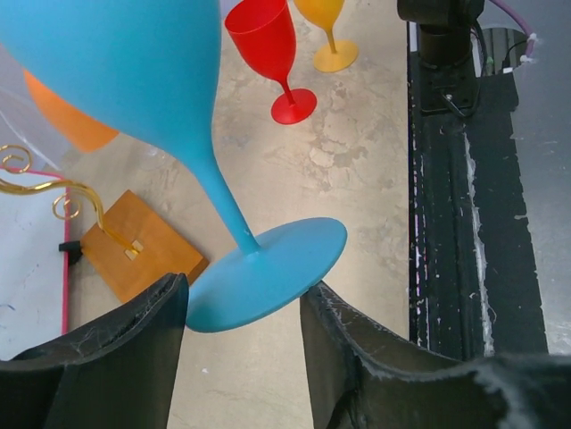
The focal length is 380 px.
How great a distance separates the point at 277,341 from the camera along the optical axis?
0.434m

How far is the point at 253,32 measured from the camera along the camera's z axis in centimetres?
45.8

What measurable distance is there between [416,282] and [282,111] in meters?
0.338

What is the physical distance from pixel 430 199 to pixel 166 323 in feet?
1.339

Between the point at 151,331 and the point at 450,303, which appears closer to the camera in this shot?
the point at 151,331

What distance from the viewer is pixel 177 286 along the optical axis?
0.123 meters

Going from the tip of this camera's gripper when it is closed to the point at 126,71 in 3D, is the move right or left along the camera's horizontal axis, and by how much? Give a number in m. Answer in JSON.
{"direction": "left", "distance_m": 0.031}

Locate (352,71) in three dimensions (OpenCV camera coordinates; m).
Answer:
(0.104, -0.223, 0.609)

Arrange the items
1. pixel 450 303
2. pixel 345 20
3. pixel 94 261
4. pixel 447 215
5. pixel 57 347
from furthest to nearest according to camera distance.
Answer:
pixel 345 20 → pixel 94 261 → pixel 447 215 → pixel 450 303 → pixel 57 347

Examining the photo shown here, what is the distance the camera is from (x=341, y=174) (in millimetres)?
521

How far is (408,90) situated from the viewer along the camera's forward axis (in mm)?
556

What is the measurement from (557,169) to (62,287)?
0.643 m

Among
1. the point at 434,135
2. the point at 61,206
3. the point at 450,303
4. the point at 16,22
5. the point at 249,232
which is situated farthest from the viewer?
the point at 61,206

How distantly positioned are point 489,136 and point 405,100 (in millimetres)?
128

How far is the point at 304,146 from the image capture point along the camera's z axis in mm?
566

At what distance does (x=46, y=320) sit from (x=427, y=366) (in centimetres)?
56.5

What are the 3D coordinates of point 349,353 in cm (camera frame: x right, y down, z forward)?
(1.2, 2.7, 7.5)

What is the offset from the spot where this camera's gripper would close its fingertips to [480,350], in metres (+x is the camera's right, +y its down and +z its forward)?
(0.199, 0.101, 0.220)

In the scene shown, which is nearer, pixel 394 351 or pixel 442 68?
pixel 394 351

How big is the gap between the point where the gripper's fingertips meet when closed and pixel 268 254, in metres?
0.015

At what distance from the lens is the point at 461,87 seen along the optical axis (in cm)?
51.1

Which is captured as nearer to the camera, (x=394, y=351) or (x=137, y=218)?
(x=394, y=351)

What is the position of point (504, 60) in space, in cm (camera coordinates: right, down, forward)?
(28.6, -20.2, 51.8)

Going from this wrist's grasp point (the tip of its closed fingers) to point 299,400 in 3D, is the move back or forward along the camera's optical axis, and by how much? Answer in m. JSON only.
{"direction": "forward", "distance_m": 0.250}

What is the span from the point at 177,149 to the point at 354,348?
0.092 m

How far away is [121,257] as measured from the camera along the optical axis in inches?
21.33

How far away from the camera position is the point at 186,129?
5.13 inches
